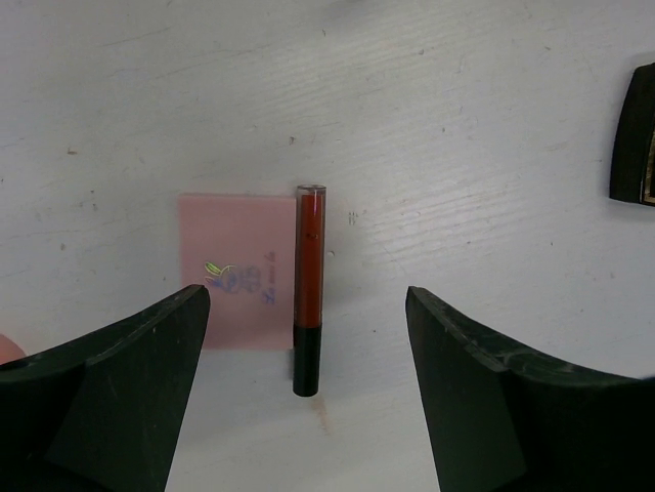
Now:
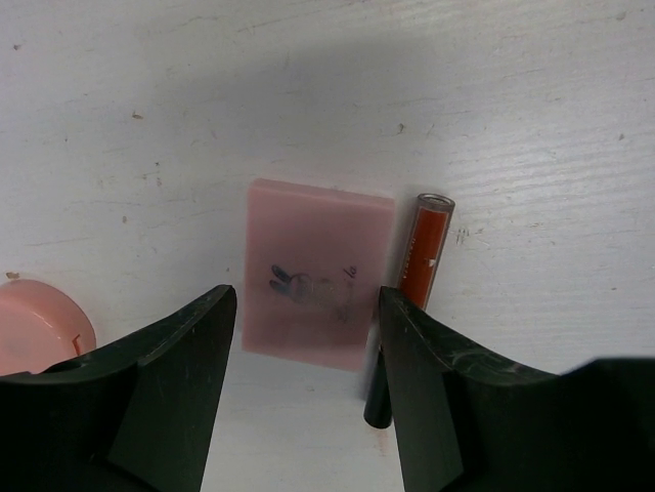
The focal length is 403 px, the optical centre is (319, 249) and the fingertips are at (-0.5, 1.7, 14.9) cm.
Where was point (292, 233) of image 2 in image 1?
[217, 231]
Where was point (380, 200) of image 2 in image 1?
[284, 198]
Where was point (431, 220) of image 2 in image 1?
[311, 203]
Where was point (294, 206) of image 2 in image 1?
[216, 209]
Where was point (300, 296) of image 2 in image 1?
[231, 287]
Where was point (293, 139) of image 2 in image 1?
[209, 158]
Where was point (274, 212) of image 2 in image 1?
[201, 216]
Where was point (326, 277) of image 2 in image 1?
[251, 265]
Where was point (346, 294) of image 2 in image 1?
[269, 278]
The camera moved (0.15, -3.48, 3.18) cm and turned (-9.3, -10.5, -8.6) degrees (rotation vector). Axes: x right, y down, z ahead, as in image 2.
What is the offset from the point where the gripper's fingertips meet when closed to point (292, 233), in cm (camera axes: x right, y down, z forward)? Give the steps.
In image 1: (217, 231)
Lens distortion: small
Without the rotation = (217, 231) rotated by (9.3, 10.5, 8.6) degrees = (300, 156)
Parallax in y = 156 - 233 = -77 px
Pixels from centre = 156 - 249 = -93 px
Depth = (focal length * move down - pixels from centre * move ahead) / parallax = (403 * (-3.48) - (-93) * 3.18) / (-77) = (-1402.44 - (-295.74)) / (-77) = -1106.7 / (-77) = 14.4 cm
Right of the camera = (x - centre x) * depth / focal length = (292 - 319) * 14.4 / 403 = -1.0 cm
Down from the camera = (y - centre y) * depth / focal length = (233 - 249) * 14.4 / 403 = -0.6 cm
From the fingertips = (right, down, depth) - fingertips = (-1.0, -0.6, 14.4) - (-0.5, 1.7, 14.9) = (-0.5, -2.3, -0.5) cm
Would closing now pinch that exact spot? no
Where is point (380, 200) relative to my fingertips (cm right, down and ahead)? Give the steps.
In image 1: (284, 198)
Lens distortion: small
Without the rotation = (284, 198) rotated by (9.3, 10.5, 8.6) degrees = (371, 130)
Parallax in y = 130 - 200 = -70 px
Pixels from centre = 130 - 249 = -119 px
Depth = (focal length * move down - pixels from centre * move ahead) / parallax = (403 * (-3.48) - (-119) * 3.18) / (-70) = (-1402.44 - (-378.42)) / (-70) = -1024.02 / (-70) = 14.6 cm
Right of the camera = (x - centre x) * depth / focal length = (380 - 319) * 14.6 / 403 = 2.2 cm
Down from the camera = (y - centre y) * depth / focal length = (200 - 249) * 14.6 / 403 = -1.8 cm
From the fingertips = (right, down, depth) - fingertips = (2.2, -1.8, 14.6) - (-0.5, 1.7, 14.9) = (2.7, -3.5, -0.3) cm
Would closing now pinch that exact spot? no
